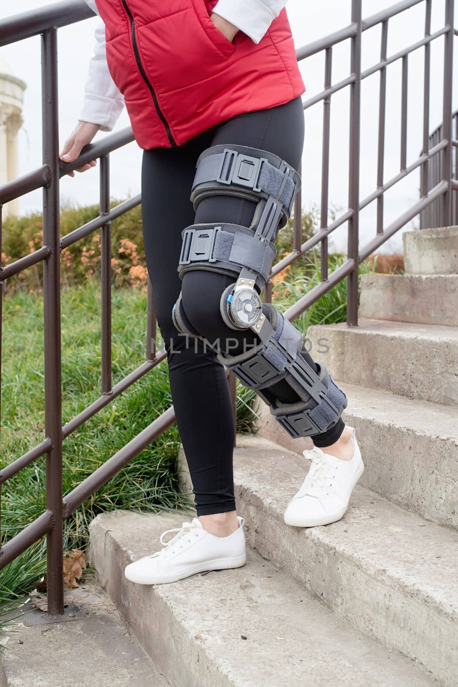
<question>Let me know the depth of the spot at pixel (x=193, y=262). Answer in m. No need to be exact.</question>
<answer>approx. 1.6 m</answer>
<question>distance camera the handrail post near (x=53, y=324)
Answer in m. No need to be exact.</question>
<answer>approx. 1.9 m</answer>
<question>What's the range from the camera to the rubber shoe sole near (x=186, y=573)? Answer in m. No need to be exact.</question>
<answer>approx. 1.8 m</answer>
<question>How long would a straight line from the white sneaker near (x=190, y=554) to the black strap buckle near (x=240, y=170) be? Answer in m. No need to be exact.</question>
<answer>approx. 0.7 m</answer>
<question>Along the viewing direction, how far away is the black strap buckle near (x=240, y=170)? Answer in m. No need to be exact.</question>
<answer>approx. 1.6 m</answer>
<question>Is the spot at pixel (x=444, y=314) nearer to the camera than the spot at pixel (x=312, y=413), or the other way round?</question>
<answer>the spot at pixel (x=312, y=413)</answer>
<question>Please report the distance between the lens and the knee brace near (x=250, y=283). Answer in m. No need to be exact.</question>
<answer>approx. 1.6 m</answer>
